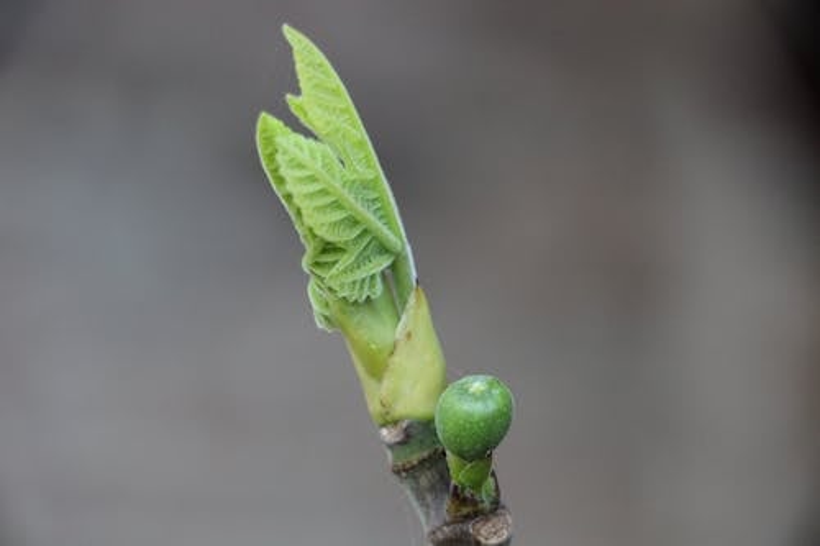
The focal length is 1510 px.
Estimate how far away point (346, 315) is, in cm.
23.4
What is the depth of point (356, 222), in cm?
23.2
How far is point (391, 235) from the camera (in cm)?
23.6
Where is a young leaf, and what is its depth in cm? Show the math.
Pixel: (346, 140)
Opposite edges: (291, 28), (412, 291)
Size in pixels = sqrt((412 - 291)^2 + (291 - 28)^2) = 289 px
Real size: about 4.5 cm
Distance from the camera = focal length * real size / size in pixels = 1510 * 4.5 / 289 = 23.5 cm
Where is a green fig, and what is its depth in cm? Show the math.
Pixel: (474, 417)
Opposite edges: (455, 455), (494, 377)
Size in pixels = sqrt((494 - 455)^2 + (455 - 377)^2) = 87 px
Real size: about 1.3 cm
Distance from the camera = focal length * real size / size in pixels = 1510 * 1.3 / 87 = 22.6 cm
